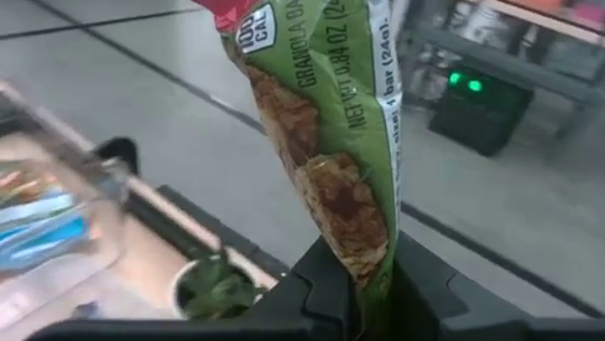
Q: Checking: how far is the spot at pixel [152, 72] from my camera right now in m? Roughly is fine.
A: 2.3 m
Q: depth of the spot at pixel [147, 44]
(Unit: m) Roughly is fine.
A: 2.6 m
Q: What's the difference between how far the spot at pixel [207, 101] is and how far the green granola bar located at [322, 128] is from the camera in m? Roughly is fine.
A: 2.2 m
